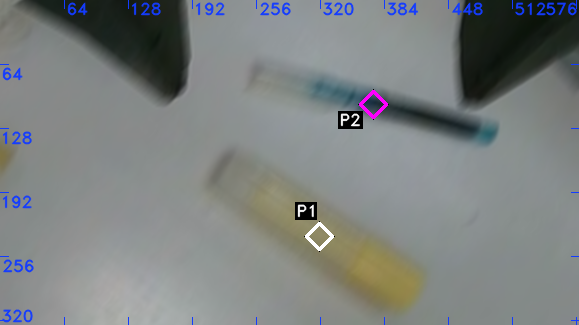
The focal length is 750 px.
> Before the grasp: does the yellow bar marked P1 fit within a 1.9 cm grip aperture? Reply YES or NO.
NO
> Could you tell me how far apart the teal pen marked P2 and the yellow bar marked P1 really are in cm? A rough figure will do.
About 7 cm apart.
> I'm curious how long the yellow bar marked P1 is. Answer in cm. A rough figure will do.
Around 12 cm, longest side.
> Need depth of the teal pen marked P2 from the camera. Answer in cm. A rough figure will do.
It's roughly 38 cm from the lens.
